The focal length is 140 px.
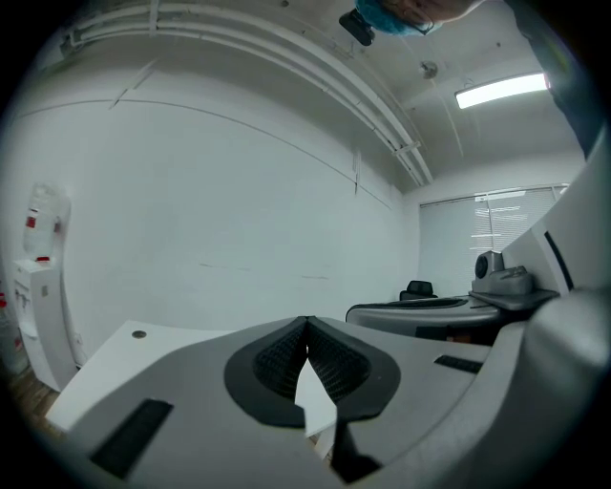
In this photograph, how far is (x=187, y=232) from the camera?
2.296 feet

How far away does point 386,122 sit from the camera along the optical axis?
1179mm

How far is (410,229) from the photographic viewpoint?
2.032 metres

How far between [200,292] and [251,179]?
31.58 inches

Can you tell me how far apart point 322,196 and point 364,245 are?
2.378ft

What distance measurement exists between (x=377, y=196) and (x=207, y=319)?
2140 mm

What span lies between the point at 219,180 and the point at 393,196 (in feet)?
7.555

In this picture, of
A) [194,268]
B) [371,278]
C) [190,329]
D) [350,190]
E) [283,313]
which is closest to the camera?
[190,329]

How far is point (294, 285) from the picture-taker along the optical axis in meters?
1.061

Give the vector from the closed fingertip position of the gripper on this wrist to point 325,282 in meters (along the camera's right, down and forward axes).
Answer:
(0.158, 0.266, 1.105)

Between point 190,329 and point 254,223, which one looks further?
point 254,223

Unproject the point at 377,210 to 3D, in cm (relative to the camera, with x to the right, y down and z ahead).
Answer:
(91.3, -44.2, 169.9)

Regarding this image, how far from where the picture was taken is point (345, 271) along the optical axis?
1.344m

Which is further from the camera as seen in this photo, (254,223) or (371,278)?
(371,278)

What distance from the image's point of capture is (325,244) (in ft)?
4.014

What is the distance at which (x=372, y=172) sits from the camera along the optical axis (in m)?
1.705

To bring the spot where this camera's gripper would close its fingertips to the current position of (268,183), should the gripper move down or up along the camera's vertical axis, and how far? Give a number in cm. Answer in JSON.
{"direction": "up", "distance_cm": 49.4}

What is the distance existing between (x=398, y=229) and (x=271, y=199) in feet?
6.510

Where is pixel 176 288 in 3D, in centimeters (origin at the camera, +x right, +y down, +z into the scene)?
(-75.2, 25.4, 65.1)

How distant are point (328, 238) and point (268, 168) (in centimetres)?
74.5

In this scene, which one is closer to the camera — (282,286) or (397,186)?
(282,286)

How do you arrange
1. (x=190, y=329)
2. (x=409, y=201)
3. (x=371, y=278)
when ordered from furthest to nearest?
1. (x=409, y=201)
2. (x=371, y=278)
3. (x=190, y=329)

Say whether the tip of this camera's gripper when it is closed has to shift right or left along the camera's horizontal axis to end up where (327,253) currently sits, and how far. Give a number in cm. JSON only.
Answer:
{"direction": "right", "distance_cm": 18.4}

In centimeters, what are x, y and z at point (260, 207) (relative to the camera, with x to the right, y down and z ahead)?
(-31.0, -25.5, 93.8)

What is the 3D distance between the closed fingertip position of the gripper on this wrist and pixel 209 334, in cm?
74.3

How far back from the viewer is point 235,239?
85.1 centimetres

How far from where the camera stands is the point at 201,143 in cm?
71.3
